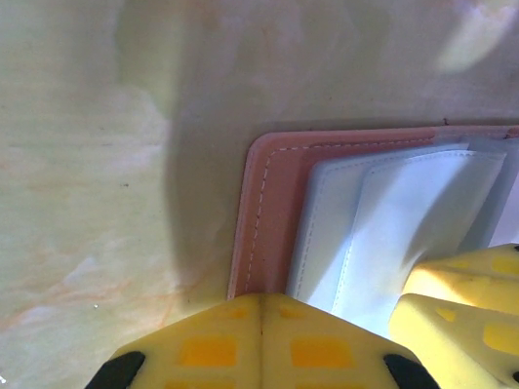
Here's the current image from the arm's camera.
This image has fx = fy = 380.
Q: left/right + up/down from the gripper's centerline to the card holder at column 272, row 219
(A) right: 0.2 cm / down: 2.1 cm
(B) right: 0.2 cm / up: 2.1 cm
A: B
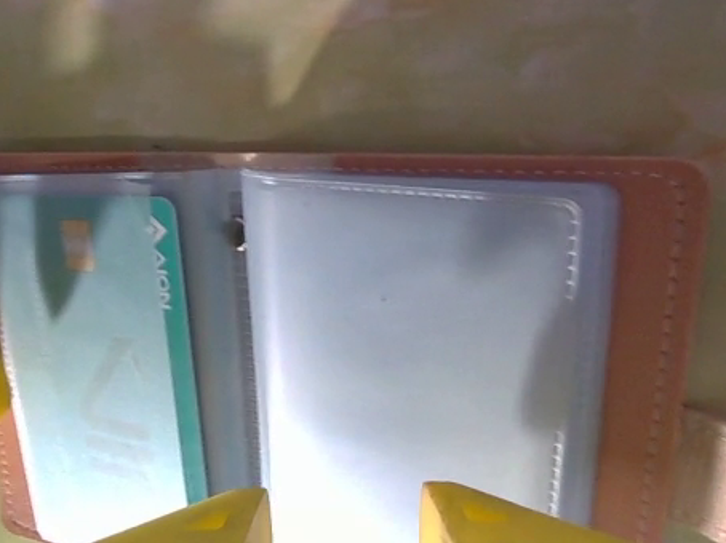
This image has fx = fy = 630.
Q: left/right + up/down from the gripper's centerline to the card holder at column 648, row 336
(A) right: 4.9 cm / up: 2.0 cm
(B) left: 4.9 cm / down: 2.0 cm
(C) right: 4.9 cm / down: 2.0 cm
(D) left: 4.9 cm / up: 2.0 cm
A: A
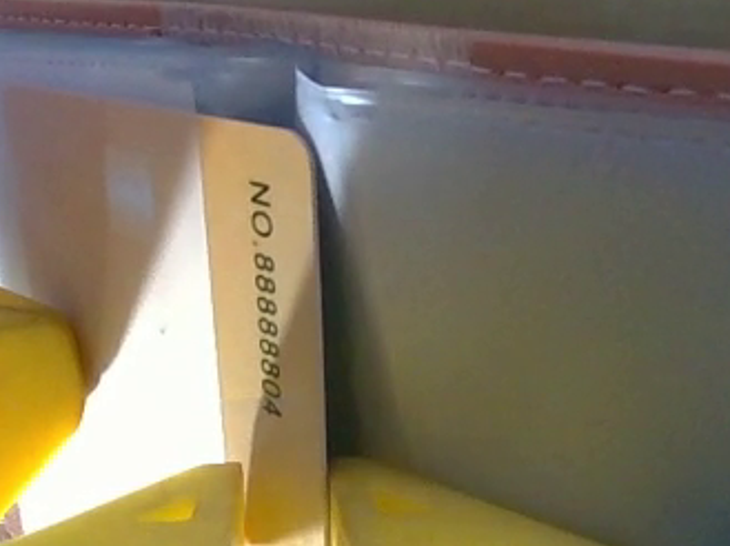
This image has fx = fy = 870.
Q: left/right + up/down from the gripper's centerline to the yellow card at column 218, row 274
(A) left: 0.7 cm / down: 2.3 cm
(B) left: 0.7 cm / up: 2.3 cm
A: B
